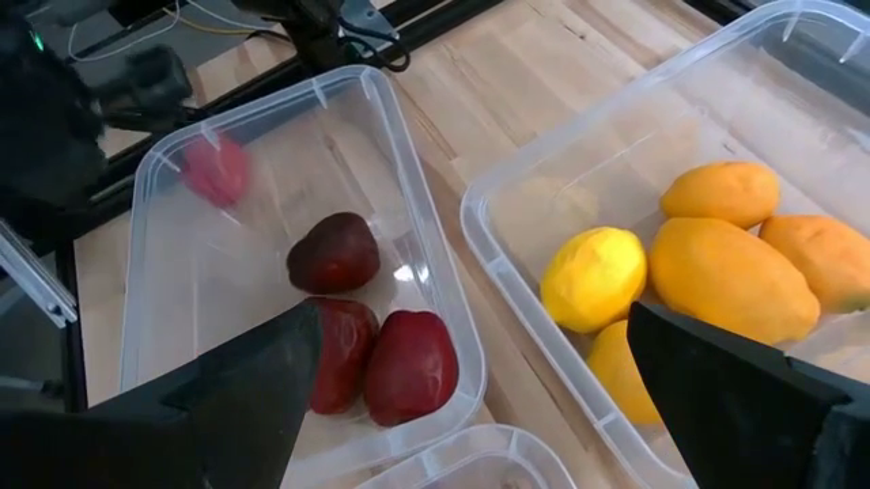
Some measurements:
maroon fruits pixel:
(367, 338)
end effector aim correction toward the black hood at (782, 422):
not in this picture
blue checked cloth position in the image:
not in this picture
